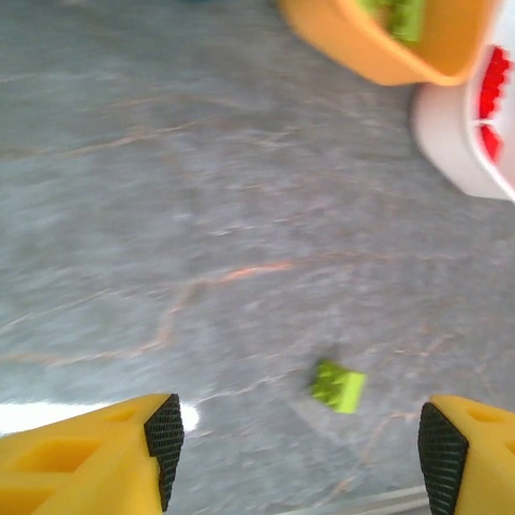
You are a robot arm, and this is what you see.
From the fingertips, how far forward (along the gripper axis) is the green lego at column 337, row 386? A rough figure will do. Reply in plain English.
Still 17 cm.

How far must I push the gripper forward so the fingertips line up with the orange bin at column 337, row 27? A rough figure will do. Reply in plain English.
It's 22 cm.

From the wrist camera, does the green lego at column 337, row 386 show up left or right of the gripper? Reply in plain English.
I'm going with right.

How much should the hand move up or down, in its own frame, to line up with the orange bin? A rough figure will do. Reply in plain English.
Roughly 9 cm up.

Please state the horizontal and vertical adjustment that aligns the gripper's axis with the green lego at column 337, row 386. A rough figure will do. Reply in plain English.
It's 3 cm right and 15 cm down.

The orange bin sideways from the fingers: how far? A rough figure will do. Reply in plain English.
Roughly 2 cm right.

